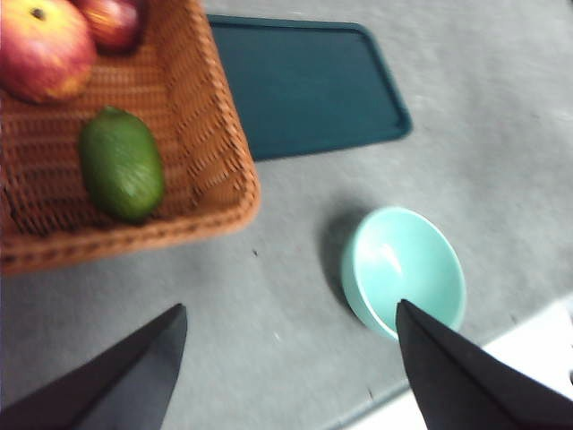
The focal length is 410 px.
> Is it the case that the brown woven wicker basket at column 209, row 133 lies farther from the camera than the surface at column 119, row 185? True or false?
True.
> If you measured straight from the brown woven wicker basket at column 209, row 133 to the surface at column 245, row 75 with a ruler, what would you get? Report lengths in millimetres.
About 118 mm.
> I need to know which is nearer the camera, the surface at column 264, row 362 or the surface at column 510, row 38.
The surface at column 264, row 362 is in front.
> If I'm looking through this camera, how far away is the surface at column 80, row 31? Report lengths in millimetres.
The camera is 279 mm from the surface at column 80, row 31.
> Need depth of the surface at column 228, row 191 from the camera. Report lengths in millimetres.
Maybe 314 mm.
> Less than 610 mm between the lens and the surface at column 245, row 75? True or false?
True.
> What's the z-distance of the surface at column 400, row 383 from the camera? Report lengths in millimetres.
Around 378 mm.
